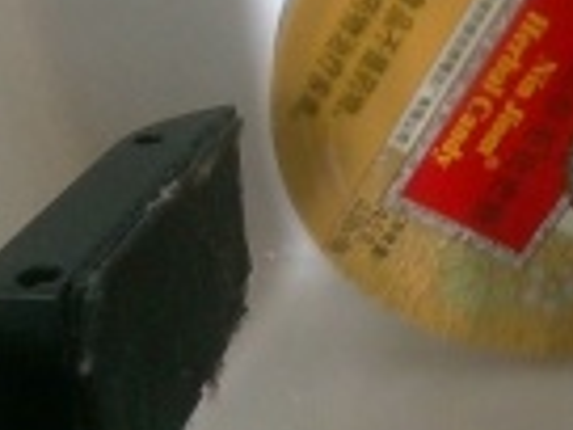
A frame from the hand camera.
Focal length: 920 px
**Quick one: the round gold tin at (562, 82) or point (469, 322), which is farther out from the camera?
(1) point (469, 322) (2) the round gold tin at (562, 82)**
1

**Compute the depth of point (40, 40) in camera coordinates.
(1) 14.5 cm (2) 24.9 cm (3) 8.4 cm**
1

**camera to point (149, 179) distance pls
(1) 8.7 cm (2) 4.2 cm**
1

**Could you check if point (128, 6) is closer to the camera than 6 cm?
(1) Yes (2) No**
2

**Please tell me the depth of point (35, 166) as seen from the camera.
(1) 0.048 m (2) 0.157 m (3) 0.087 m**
2

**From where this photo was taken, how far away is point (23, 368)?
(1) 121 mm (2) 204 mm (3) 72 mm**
3

